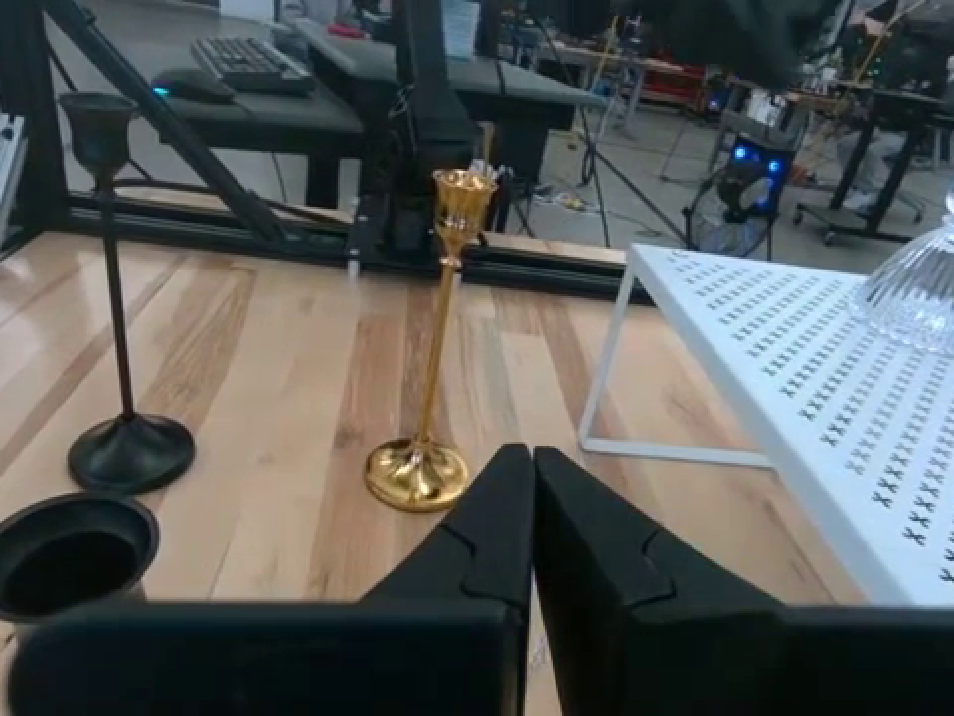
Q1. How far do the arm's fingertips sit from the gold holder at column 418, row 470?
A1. Roughly 0.295 meters.

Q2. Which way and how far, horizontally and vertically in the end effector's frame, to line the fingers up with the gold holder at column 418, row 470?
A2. 0.043 meters left and 0.146 meters down.

